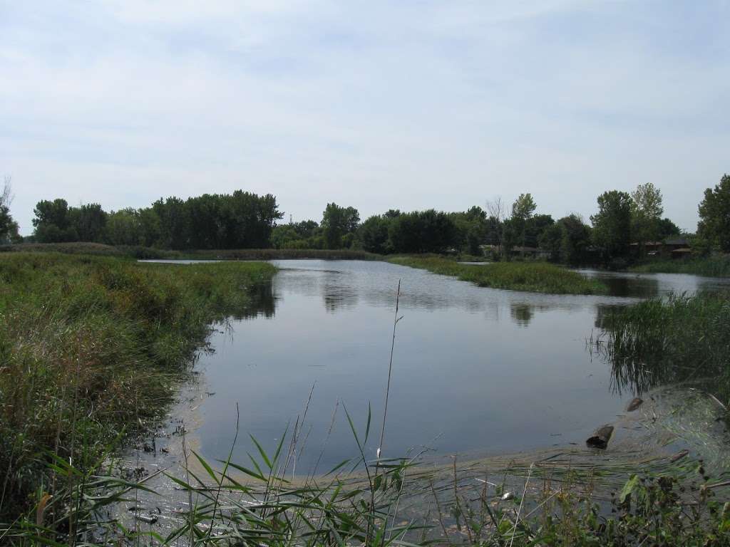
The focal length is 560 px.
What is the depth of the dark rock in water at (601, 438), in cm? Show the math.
Opposite edges: (586, 445), (613, 426)
Actual size: about 38.9 cm
Size in the image = sqrt((613 - 586)^2 + (445 - 426)^2) = 33 px
Distance from the camera = focal length * actual size / size in the image = 560 * 38.9 / 33 = 660.1 cm
